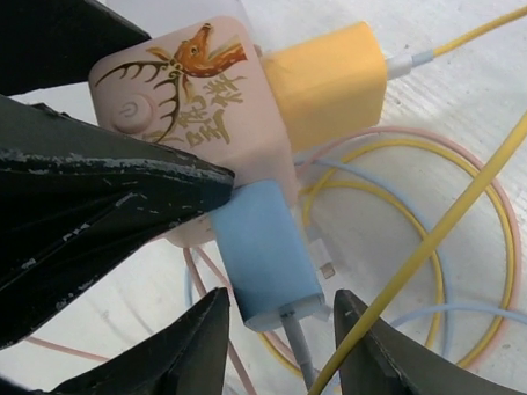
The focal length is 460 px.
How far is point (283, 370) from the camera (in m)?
0.26
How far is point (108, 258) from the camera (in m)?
0.12
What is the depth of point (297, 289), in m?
0.14
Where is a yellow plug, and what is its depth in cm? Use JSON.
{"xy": [328, 81], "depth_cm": 15.8}
